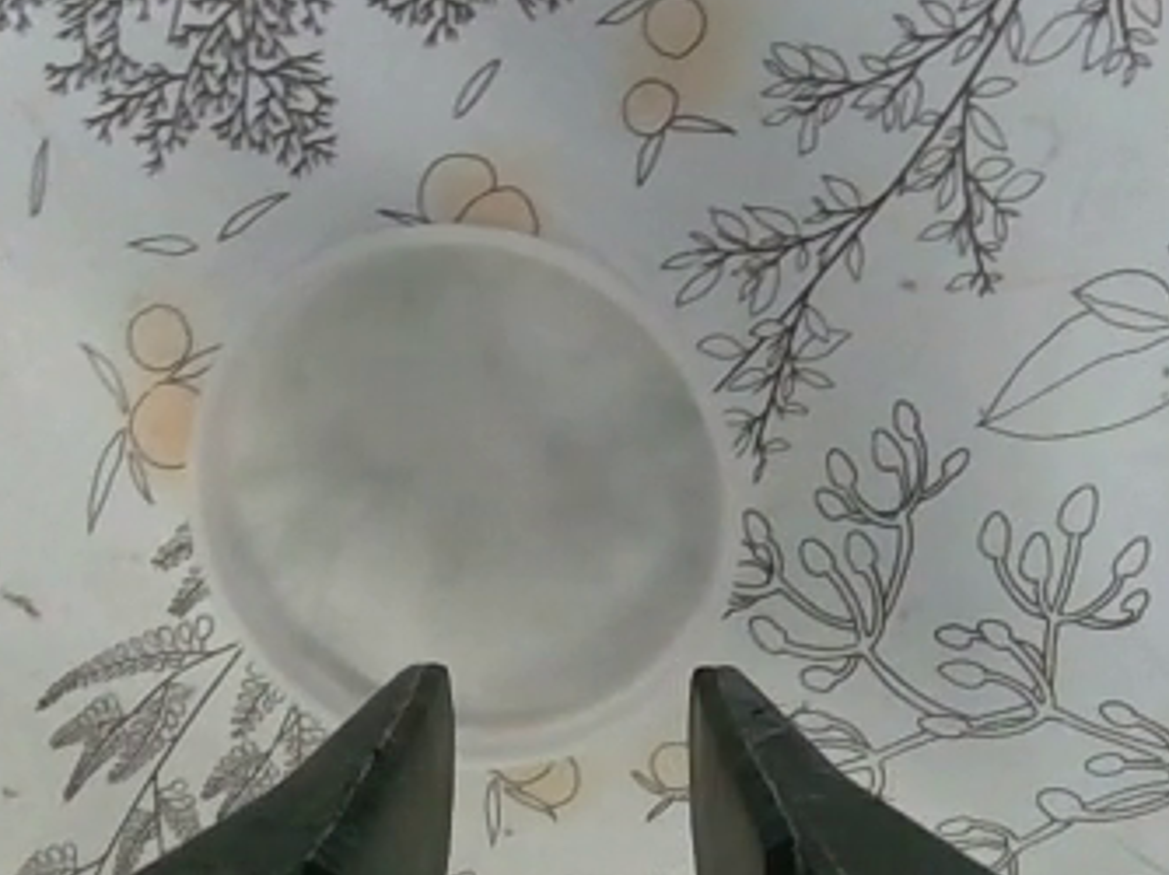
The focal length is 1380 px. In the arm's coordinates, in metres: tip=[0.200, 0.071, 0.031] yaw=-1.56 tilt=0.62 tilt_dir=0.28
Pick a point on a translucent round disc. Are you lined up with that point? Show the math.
Translucent round disc: pixel (456, 491)
Where the gripper would land, going straight down: (598, 639)
Error right in the image: about -0.017 m
Error up in the image: about 0.018 m
Image right, in the arm's axes = (cos(yaw), sin(yaw)) = (cos(-1.56), sin(-1.56)) = (0.011, -1.000)
Image up, in the arm's axes = (-sin(yaw), cos(yaw)) = (1.000, 0.011)
Move = error right * image right + error up * image up = -0.017 * (0.011, -1.000) + 0.018 * (1.000, 0.011) = (0.018, 0.017) m
Goal = tip + move = (0.200, 0.071) + (0.018, 0.017) = (0.218, 0.088) m
Length of the move = sqrt(0.018^2 + 0.017^2) = 0.025 m
Lined up (within 0.02 m)? 0.025 >= 0.02, so no
